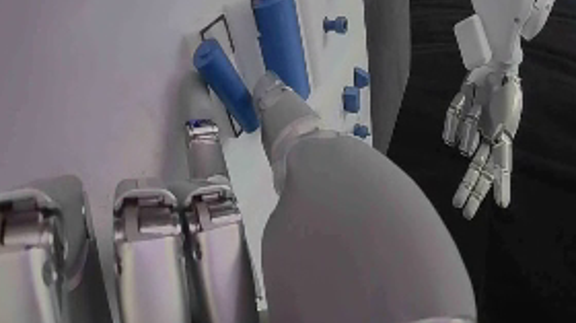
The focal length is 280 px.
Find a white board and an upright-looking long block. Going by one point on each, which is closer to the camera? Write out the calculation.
White board: at (89, 9), depth ~ 9.6 cm
Upright-looking long block: at (278, 33), depth ~ 15.6 cm
Depths: 9.6 < 15.6
Closer to the camera: white board
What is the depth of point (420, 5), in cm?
157.6
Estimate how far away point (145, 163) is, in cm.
13.0
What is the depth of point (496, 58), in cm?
24.7
